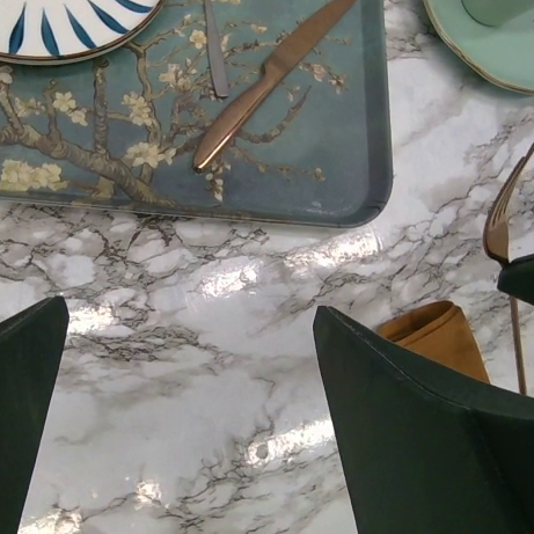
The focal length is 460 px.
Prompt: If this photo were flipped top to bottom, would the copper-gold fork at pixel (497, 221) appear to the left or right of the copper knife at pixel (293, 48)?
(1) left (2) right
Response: 2

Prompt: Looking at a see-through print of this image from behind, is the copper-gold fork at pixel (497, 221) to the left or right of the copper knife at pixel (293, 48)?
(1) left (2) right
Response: 1

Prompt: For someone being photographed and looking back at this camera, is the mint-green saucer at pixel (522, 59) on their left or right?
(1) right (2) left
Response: 2

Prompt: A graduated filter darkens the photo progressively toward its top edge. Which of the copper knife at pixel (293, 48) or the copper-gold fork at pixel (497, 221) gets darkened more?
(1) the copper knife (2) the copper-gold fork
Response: 1

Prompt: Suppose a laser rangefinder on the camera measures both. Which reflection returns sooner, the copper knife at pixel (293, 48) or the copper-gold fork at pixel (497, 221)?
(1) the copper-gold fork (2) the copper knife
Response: 1

